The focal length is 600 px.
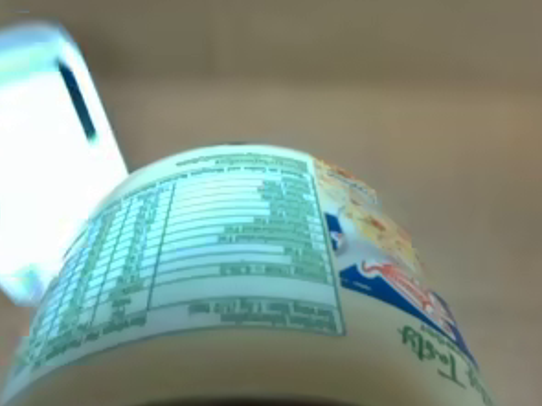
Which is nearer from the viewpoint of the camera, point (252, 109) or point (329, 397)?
point (329, 397)

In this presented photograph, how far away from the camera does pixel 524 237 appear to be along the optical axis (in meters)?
0.386

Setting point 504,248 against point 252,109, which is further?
point 252,109

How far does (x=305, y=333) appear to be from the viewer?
71mm

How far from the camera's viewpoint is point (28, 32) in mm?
321

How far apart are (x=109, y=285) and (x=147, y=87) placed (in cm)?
35.0

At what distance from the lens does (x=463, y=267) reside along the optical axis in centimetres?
37.7

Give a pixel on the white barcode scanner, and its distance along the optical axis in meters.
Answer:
[17, 153], 0.310 meters

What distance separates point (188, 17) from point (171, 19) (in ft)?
0.037

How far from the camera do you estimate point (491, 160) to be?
0.407 m

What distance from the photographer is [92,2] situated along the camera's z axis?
37.8 cm

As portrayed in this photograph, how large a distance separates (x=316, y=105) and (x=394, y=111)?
54 millimetres

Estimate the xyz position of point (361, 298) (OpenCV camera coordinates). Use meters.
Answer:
(0.012, 0.013, 0.080)

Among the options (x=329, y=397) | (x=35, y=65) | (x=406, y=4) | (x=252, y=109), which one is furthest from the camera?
(x=252, y=109)

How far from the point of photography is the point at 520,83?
1.413ft

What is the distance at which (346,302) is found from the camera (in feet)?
0.255

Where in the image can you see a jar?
(226, 318)

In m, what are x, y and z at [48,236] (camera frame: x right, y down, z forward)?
(-0.118, 0.018, 0.313)
